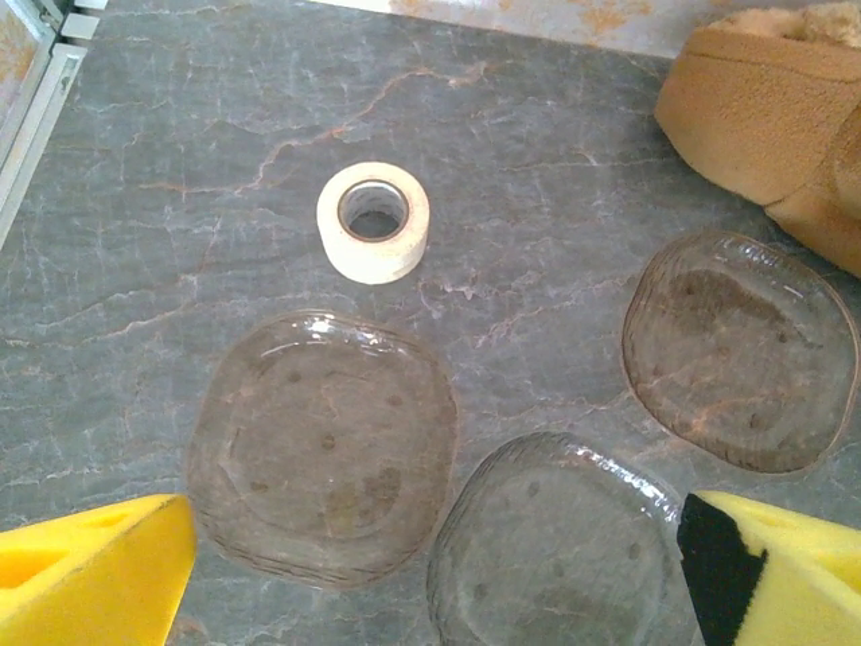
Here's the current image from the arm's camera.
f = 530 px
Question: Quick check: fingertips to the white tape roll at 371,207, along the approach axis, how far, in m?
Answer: About 0.270 metres.

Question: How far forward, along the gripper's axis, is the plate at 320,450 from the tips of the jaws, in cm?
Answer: 17.4 centimetres more.

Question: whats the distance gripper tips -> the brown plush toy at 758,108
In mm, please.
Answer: Looks like 328 millimetres.

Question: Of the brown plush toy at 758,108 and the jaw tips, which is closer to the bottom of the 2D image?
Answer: The jaw tips are nearer the bottom of the 2D image than the brown plush toy at 758,108.

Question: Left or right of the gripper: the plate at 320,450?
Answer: It's left for the plate at 320,450.

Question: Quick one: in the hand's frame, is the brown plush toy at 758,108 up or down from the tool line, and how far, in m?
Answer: Shift 0.052 metres up.

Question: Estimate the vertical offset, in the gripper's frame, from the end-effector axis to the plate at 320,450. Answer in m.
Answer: The gripper should go 0.127 metres down.

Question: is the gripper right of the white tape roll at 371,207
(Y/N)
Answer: Y

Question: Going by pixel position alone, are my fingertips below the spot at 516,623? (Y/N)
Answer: N.

